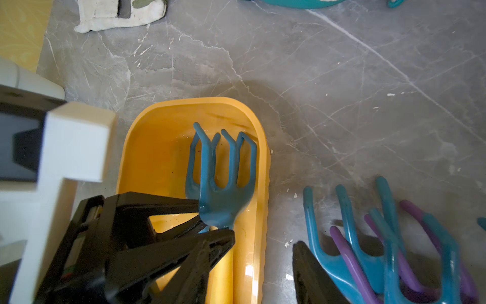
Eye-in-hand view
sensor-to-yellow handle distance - 18cm
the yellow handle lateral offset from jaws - left: 3cm
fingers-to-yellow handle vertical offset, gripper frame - down: 11cm
